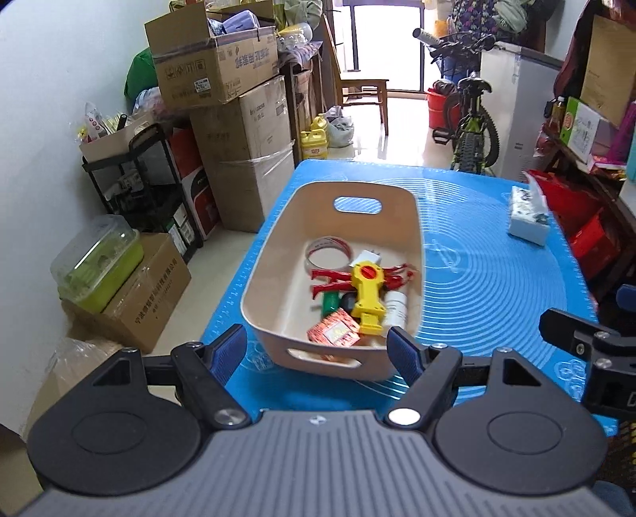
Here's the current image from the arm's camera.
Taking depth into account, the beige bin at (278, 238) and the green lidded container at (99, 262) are 72.5 cm apart.
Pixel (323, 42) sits 159.5 cm from the camera.
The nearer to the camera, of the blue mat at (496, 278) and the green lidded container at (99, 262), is the blue mat.
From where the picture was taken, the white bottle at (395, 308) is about 38.6 cm away.
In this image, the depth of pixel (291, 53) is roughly 107.6 cm.
